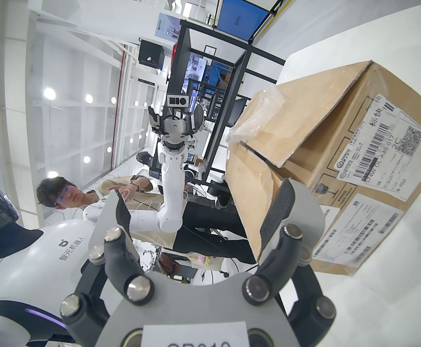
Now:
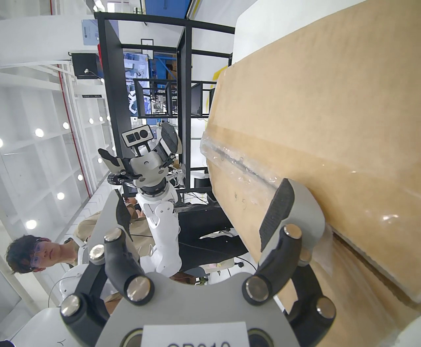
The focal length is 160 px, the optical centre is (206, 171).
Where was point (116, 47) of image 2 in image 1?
[187, 50]
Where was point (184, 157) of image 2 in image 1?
[209, 156]
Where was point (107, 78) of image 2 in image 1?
[173, 72]
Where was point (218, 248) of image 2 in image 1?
[212, 242]
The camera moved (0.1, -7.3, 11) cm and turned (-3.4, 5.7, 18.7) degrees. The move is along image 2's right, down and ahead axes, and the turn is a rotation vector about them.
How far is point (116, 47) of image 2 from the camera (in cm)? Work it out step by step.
In image 1: (187, 50)
Lens distortion: too large to triangulate
Depth ≈ 70.6 cm
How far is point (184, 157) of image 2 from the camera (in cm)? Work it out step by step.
In image 1: (209, 156)
Lens distortion: small
With the camera's turn undone = (209, 156) rotated by (3.4, -5.7, -18.7) degrees = (187, 149)
Parallax in y = 149 - 157 = -8 px, too small to triangulate
Depth ≈ 91.8 cm
